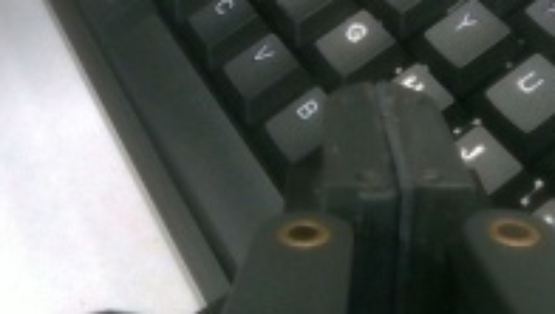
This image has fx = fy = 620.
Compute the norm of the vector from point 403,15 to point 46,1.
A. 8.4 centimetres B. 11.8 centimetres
B
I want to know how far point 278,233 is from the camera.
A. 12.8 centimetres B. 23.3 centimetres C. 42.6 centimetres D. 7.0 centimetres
D
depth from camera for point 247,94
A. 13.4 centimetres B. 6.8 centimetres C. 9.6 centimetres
A
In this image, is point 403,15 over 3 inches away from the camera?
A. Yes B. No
A
